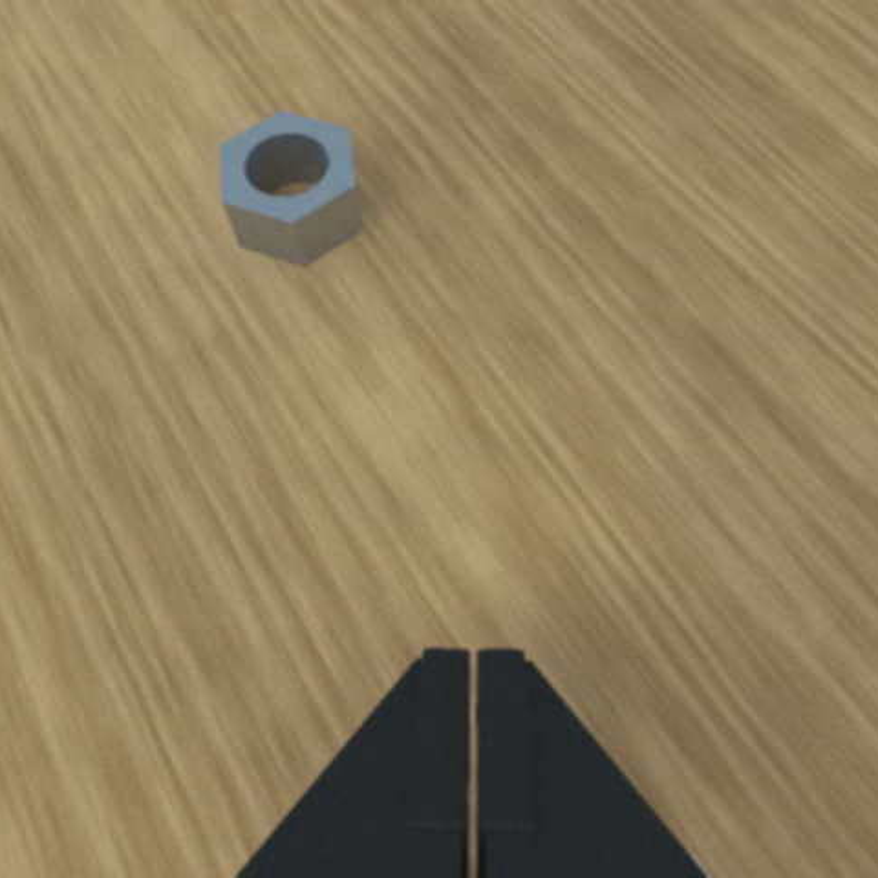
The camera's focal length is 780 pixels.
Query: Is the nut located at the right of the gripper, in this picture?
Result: Nope.
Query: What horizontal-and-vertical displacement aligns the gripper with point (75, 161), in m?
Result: Left by 0.088 m; up by 0.055 m.
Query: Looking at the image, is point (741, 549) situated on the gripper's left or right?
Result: Right.
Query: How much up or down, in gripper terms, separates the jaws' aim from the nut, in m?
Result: Up by 0.055 m.
